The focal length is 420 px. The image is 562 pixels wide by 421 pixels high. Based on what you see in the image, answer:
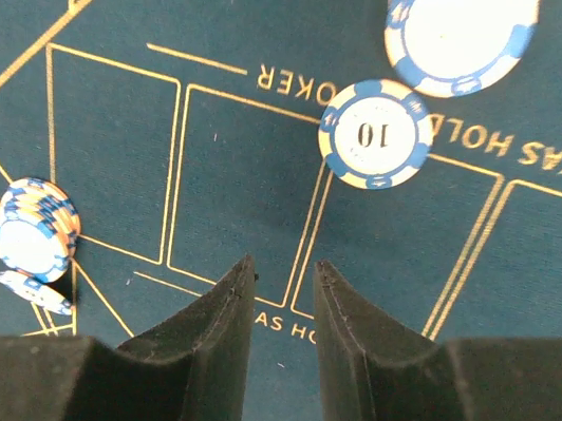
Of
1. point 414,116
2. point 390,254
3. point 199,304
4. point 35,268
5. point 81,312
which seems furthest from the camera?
point 81,312

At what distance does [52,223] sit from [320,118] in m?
0.132

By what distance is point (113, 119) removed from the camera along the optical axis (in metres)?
0.177

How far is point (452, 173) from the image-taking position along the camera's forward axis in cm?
15.1

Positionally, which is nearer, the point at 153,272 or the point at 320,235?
the point at 320,235

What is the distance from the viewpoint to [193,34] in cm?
15.4

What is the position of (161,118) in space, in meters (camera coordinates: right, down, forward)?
(-0.049, -0.038, 0.171)

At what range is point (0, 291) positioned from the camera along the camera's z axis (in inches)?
9.47

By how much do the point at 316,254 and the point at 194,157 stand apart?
0.066 meters

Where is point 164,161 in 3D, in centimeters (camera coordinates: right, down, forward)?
(-5.0, -2.1, 17.9)

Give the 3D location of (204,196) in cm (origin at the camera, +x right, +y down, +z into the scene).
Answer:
(-3.3, -0.6, 18.1)

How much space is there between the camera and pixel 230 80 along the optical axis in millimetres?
158

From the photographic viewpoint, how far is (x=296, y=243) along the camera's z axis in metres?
0.179

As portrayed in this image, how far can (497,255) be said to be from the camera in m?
0.159

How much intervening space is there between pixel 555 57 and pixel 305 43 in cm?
8.1

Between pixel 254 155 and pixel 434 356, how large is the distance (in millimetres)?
137

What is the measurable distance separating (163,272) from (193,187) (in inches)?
2.01

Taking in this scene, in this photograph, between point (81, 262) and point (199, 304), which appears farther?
point (81, 262)

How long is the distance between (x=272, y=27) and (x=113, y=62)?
0.067 metres

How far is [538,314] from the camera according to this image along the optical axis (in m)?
0.164

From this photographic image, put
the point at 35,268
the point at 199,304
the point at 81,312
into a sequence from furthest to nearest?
the point at 81,312 → the point at 35,268 → the point at 199,304

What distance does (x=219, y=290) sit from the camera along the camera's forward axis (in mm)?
110
